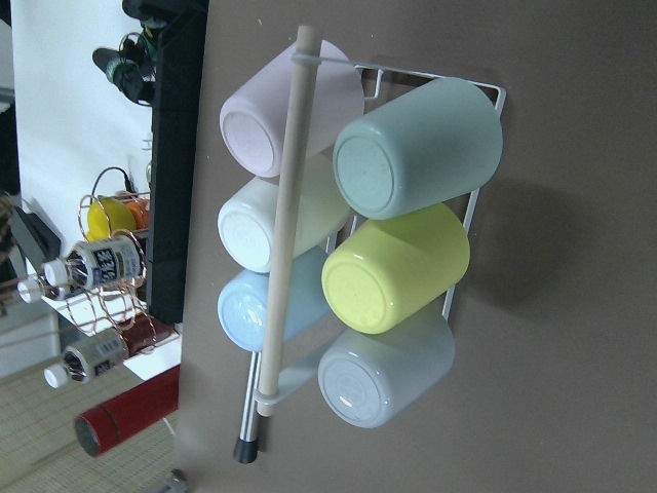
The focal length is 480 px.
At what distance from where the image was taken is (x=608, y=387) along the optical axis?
0.373 metres

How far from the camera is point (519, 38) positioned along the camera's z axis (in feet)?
1.092

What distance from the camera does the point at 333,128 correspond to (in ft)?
1.029

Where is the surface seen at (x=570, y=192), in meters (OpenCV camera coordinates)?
(0.176, -0.041, 0.346)

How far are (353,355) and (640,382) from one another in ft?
0.764

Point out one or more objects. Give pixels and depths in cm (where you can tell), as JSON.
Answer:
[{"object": "wooden bar", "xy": [282, 204]}, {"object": "yellow cup", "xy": [395, 272], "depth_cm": 27.2}]

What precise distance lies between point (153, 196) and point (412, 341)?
41.4cm

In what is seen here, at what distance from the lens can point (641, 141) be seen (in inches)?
12.23

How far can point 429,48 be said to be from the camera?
0.373m

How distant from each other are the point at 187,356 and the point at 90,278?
0.631 ft

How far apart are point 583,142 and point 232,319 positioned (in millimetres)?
282

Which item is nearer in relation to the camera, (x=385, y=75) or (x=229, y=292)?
(x=229, y=292)

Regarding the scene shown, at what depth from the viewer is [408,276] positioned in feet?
0.902

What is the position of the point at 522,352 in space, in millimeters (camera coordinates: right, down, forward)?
(166, 89, 408)

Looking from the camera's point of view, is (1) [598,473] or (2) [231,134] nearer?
(2) [231,134]

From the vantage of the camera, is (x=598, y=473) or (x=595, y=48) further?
(x=598, y=473)

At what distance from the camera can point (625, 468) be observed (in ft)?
1.262

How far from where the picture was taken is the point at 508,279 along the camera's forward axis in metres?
0.394
